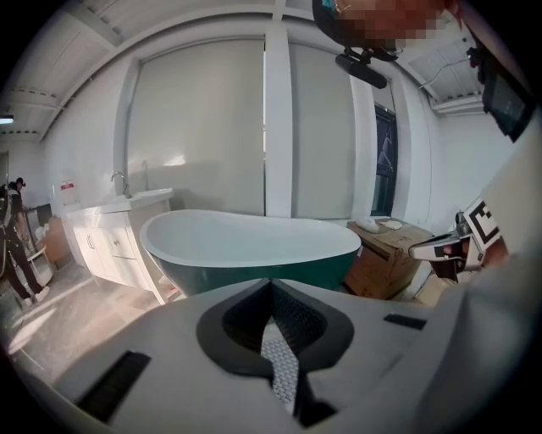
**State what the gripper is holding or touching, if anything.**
The gripper doesn't appear to be holding or touching anything.

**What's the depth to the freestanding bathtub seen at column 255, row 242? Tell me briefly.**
39.2 in.

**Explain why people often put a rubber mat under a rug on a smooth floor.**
A rubber mat keeps the rug from sliding so people are less likely to slip.

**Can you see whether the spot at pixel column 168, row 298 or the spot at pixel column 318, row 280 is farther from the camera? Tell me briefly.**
The spot at pixel column 168, row 298 is more distant.

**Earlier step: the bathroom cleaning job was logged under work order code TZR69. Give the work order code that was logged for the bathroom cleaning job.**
The work order code was TZR69.

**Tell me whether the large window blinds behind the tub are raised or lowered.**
The large blinds behind the tub are lowered.

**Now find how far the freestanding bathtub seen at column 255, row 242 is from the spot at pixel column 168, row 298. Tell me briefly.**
Roughly 34.1 in.

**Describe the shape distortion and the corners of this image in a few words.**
Fisheye distortion with dark corners.

